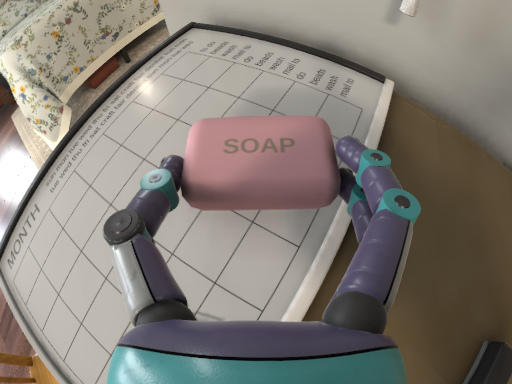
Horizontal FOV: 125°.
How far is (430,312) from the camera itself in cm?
13.4

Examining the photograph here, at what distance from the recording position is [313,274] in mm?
144

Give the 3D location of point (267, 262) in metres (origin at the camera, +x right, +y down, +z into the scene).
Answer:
(0.008, 0.047, 0.151)

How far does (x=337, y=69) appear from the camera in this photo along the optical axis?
0.230 metres

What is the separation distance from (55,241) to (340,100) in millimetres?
307

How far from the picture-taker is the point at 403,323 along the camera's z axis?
134 mm

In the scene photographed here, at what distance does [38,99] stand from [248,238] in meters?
1.574

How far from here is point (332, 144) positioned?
0.114 m

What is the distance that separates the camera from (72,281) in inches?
5.73

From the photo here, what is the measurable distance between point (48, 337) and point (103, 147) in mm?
195

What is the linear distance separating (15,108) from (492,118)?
3360 mm

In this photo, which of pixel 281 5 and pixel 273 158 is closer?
pixel 273 158

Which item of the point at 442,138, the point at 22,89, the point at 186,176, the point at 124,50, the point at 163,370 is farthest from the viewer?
the point at 124,50

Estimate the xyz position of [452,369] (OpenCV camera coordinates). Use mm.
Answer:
(170, 153, 108)

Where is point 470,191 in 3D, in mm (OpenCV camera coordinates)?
(226, -1, 174)

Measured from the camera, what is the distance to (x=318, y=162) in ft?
0.346

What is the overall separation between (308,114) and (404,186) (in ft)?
0.357

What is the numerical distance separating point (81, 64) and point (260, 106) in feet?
5.350

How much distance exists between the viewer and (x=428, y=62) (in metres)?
0.197

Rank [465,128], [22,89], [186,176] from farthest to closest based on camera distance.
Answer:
[22,89], [465,128], [186,176]

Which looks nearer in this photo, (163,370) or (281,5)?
(163,370)

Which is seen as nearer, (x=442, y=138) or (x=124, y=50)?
(x=442, y=138)

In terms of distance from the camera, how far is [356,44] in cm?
23.8
